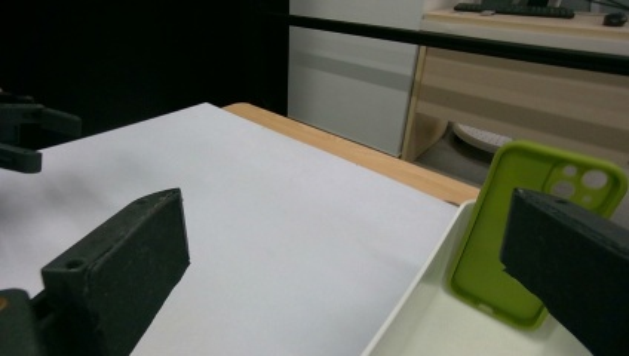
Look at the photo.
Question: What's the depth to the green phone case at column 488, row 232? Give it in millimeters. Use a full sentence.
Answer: The range from the camera to the green phone case at column 488, row 232 is 261 mm.

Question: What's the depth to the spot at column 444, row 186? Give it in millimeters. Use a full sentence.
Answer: The range from the camera to the spot at column 444, row 186 is 493 mm.

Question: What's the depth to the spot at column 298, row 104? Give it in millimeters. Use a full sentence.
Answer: The range from the camera to the spot at column 298, row 104 is 1958 mm.

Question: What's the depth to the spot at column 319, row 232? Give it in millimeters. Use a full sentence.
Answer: The range from the camera to the spot at column 319, row 232 is 370 mm.

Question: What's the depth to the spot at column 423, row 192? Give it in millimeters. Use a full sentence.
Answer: The range from the camera to the spot at column 423, row 192 is 479 mm.

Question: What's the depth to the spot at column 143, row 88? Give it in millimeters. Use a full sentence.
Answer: The range from the camera to the spot at column 143, row 88 is 1101 mm.

